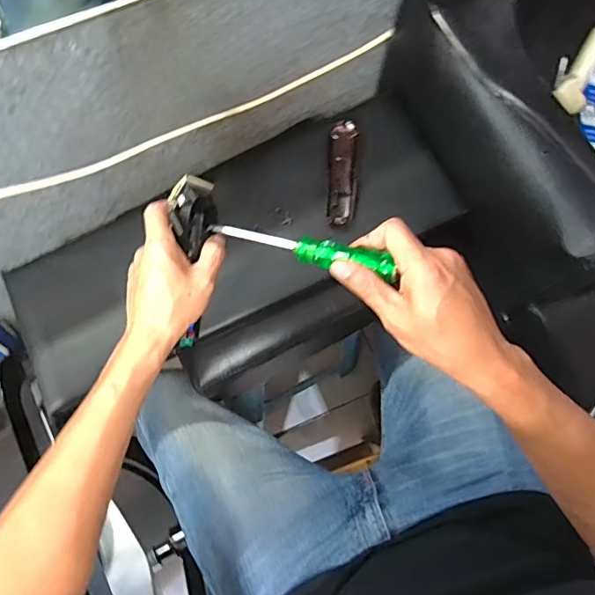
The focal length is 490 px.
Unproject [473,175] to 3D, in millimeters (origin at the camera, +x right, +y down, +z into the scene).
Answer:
(218, -154, 642)

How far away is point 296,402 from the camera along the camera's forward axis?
119.1 centimetres

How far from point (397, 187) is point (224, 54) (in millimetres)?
270

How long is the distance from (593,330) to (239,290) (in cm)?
45.8

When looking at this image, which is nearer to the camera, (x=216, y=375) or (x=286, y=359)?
(x=216, y=375)

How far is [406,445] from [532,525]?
0.158 meters

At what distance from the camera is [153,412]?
68.5cm

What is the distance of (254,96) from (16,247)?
441 millimetres

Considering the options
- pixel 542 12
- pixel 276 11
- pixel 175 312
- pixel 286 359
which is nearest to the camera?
pixel 175 312

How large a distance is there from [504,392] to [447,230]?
38.0 centimetres

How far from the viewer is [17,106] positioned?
20.47 inches

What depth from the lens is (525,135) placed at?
55.2 cm

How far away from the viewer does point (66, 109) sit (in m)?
0.554

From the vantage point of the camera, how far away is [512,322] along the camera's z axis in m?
0.694

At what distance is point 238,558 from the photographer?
566 mm

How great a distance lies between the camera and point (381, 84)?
757 mm

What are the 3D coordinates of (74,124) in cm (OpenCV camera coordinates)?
(-27.6, -21.1, 57.7)

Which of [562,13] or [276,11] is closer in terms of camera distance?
[276,11]

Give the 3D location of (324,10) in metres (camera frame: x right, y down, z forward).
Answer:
(0.029, -0.356, 0.612)

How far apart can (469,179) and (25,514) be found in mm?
604

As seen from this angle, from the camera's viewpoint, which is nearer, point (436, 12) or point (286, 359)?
point (436, 12)

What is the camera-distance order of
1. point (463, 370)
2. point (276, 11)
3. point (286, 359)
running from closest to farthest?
point (463, 370) < point (276, 11) < point (286, 359)

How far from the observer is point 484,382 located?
0.389m
